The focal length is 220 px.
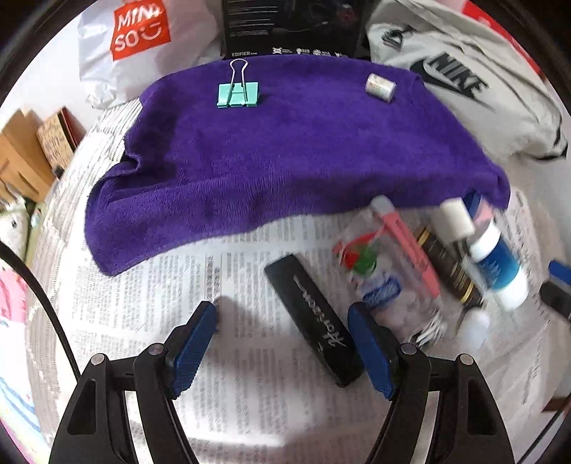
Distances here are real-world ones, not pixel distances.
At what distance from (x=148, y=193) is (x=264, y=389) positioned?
0.417 feet

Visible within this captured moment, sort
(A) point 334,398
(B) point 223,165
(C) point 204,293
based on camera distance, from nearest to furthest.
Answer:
(A) point 334,398 < (C) point 204,293 < (B) point 223,165

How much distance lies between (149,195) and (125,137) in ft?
0.274

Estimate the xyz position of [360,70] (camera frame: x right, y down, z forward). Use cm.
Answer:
(10.3, -23.0, 20.2)

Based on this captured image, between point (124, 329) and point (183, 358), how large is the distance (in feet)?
0.267

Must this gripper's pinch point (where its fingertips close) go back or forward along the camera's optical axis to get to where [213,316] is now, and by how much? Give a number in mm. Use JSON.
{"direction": "back", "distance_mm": 23}

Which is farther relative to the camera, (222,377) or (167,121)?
(167,121)

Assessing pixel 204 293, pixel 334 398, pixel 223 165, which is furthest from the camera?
pixel 223 165

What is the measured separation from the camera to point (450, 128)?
166 millimetres

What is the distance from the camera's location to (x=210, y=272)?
0.423ft

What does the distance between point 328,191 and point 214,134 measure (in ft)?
0.393

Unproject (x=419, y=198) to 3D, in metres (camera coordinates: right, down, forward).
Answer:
(0.103, -0.037, 0.138)

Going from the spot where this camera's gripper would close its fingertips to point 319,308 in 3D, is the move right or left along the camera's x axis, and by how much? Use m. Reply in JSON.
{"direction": "right", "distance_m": 0.020}

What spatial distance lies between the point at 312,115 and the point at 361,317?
0.183m

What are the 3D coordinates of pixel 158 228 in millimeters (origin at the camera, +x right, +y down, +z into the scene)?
(-74, -12, 117)

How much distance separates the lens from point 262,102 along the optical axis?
18.9 centimetres

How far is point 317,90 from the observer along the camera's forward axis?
0.202 meters

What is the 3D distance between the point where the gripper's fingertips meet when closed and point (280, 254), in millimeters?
31

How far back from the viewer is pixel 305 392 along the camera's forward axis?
10.1 cm

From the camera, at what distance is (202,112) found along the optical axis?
18.4 cm

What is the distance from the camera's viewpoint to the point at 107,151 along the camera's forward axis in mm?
180

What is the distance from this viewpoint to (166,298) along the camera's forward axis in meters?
0.121

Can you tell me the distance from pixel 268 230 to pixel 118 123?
27.5 cm

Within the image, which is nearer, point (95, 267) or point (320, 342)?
point (320, 342)

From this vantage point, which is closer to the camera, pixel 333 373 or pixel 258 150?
pixel 333 373

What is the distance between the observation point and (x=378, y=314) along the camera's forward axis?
10.7cm

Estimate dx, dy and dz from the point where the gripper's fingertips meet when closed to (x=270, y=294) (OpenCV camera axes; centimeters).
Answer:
(-0.6, -0.7, -0.6)
